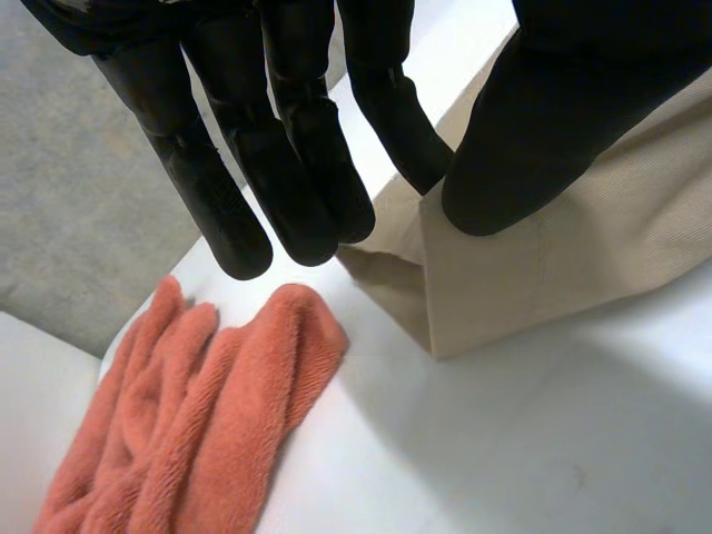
Q: how far away is point (x=295, y=482) from the camera in this shot
[1] 10cm
[2] 21cm
[3] 83cm
[4] 42cm
A: 2
Q: Work out whether point (x=650, y=307) or point (x=25, y=57) is the more distant one.
[1] point (x=650, y=307)
[2] point (x=25, y=57)
A: 2
Q: How far does point (x=230, y=419) lie from the point of view of this shot?
[1] 23cm
[2] 46cm
[3] 11cm
A: 1
Q: How far is point (x=25, y=57) from point (x=346, y=80)?
[1] 38cm
[2] 175cm
[3] 81cm
A: 1
Q: How far into the scene is point (x=512, y=411), counting from the camera?
[1] 16cm
[2] 30cm
[3] 8cm
A: 1
Q: What's the camera depth reading for point (x=346, y=80)?
[1] 41cm
[2] 61cm
[3] 27cm
[4] 91cm
A: 2
Q: how far between point (x=512, y=411) and point (x=295, y=482)
[1] 22cm
[2] 84cm
[3] 43cm
[4] 11cm
A: 4
